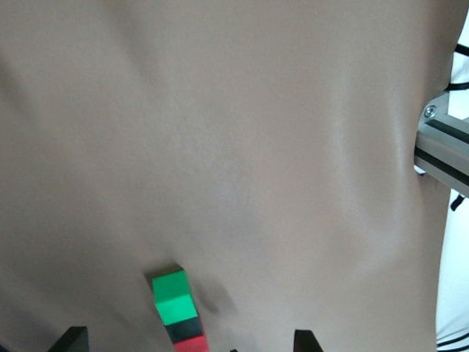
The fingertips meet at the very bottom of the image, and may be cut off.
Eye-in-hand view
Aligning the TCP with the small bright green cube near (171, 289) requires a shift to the left.
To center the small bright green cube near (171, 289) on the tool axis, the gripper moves 3.0 centimetres to the left and 2.1 centimetres down.
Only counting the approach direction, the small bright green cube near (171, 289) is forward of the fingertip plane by 17.3 centimetres.
